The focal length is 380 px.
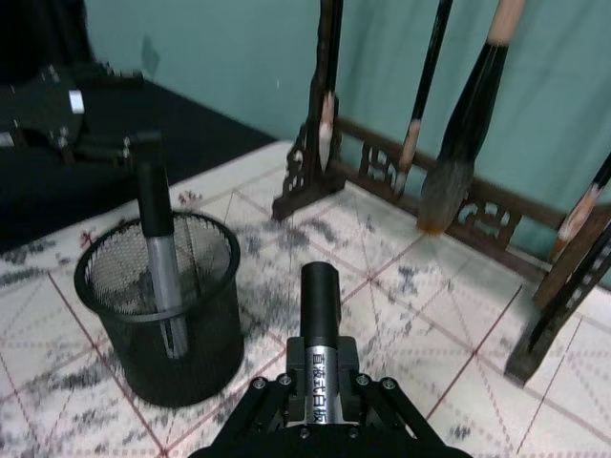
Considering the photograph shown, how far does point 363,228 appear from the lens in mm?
386

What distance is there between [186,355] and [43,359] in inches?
5.03

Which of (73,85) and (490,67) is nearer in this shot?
(490,67)

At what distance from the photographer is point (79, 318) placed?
0.941 feet

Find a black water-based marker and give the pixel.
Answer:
[319,307]

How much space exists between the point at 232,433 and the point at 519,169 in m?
0.344

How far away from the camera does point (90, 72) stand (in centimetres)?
31.6

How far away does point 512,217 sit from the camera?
10.38 inches

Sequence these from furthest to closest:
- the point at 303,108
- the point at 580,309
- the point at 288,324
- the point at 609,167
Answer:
1. the point at 303,108
2. the point at 580,309
3. the point at 288,324
4. the point at 609,167

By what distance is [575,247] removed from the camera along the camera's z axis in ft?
0.769

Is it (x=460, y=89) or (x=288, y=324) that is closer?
(x=288, y=324)

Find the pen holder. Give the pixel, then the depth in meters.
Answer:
(162,329), 0.189 meters

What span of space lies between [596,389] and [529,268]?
9.2 centimetres

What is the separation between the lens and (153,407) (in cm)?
23.8

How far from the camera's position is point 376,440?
0.354ft

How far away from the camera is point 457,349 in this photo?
0.279 m

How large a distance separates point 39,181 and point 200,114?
0.253m

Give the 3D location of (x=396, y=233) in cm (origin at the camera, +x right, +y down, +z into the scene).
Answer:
(9.5, 0.4, 38.3)

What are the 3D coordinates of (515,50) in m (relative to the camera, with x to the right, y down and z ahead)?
(0.178, -0.151, 0.312)
